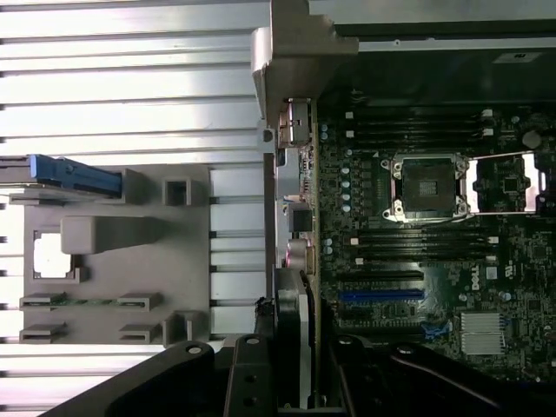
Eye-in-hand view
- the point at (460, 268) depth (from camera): 37.1 cm
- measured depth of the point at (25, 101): 41.1 cm
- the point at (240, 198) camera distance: 39.8 cm
